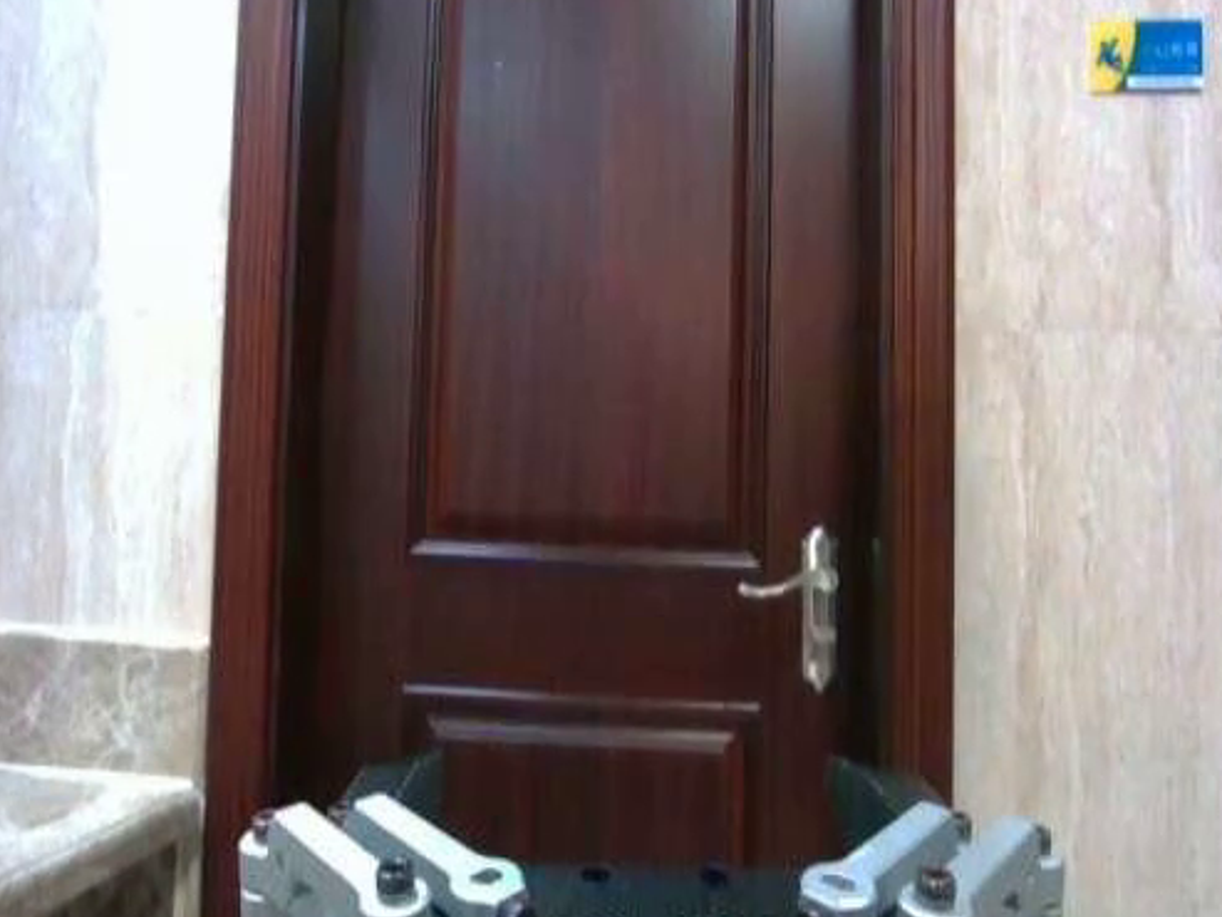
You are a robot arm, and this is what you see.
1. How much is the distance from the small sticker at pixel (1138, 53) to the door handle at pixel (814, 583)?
0.584 m
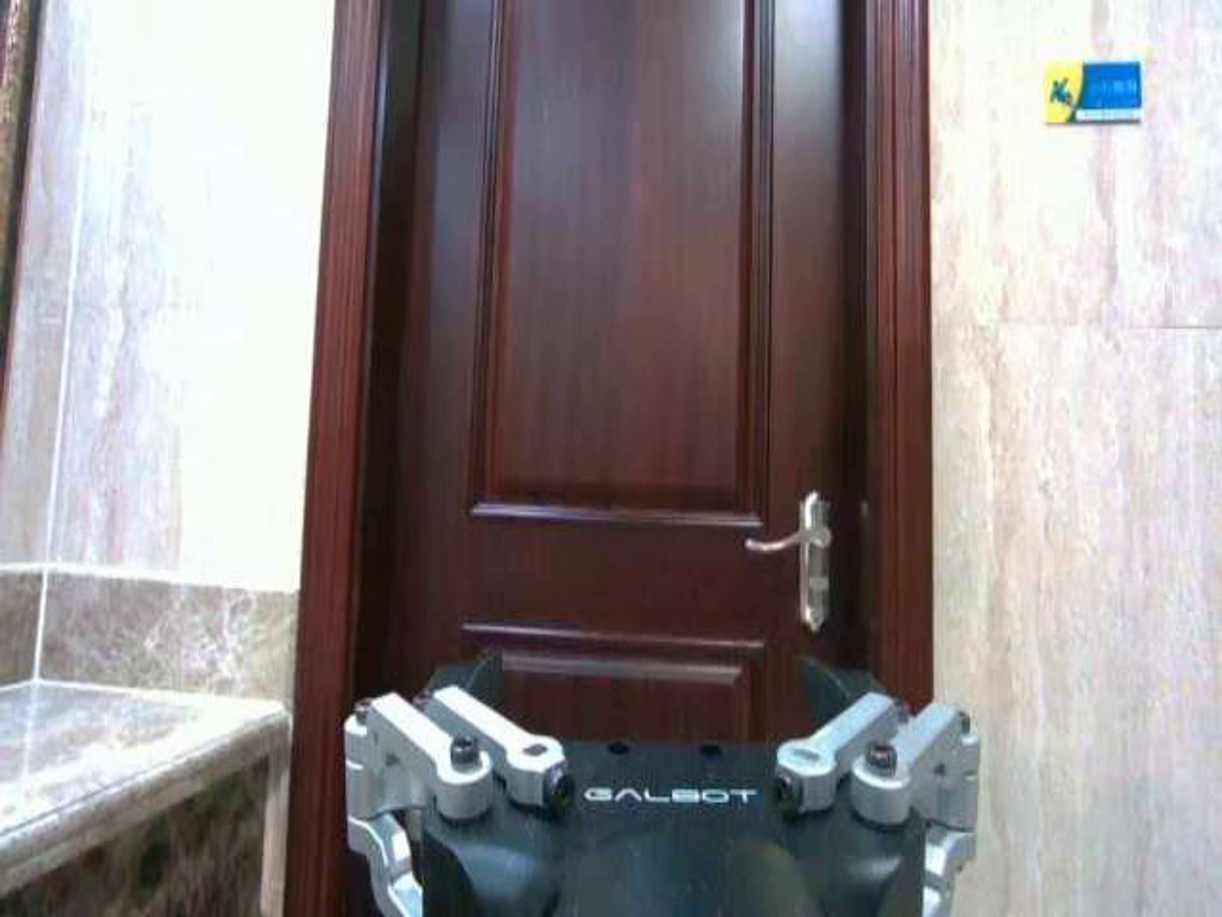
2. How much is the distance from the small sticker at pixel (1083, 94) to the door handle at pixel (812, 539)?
0.577 m
